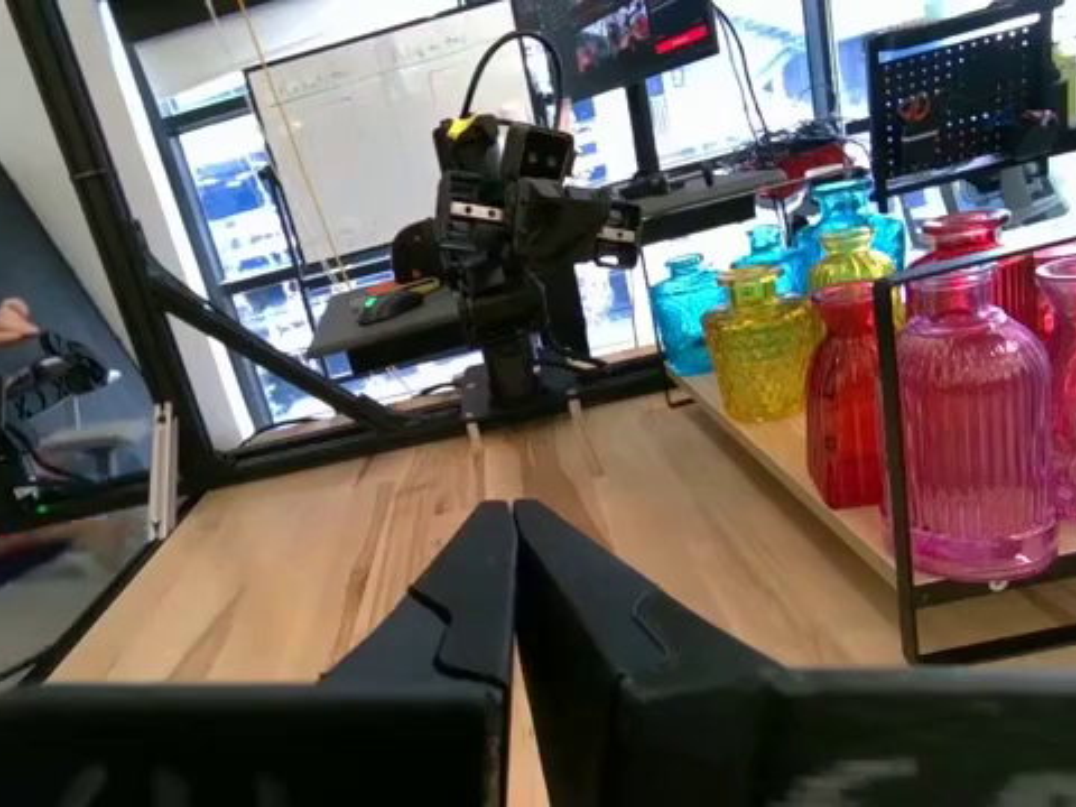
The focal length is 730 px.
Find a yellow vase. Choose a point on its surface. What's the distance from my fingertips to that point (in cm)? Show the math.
Where the fingertips would meet: pixel (517, 527), depth ≈ 10.9 cm
Yellow vase: pixel (761, 332), depth ≈ 49.2 cm
Ahead = object depth - fingertip depth = 49.2 - 10.9 = 38.3 cm
Right of the fingertips ≈ 20.2 cm
Down from the fingertips ≈ -6.6 cm
Straight-line distance = √(ahead² + right² + down²) = √(38.3² + 20.2² + (-6.6)²) = 43.8 cm
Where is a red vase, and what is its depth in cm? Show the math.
Location: (846, 451)
Opposite edges: (838, 286), (847, 508)
Size in the image = √((847 - 838)² + (508 - 286)²) = 222 px
Physical size ≈ 11.5 cm
Distance = focal length · physical size / size in the image = 730 · 11.5 / 222 = 37.8 cm
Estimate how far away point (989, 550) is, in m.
0.305
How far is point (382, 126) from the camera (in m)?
3.249
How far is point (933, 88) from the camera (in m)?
1.992
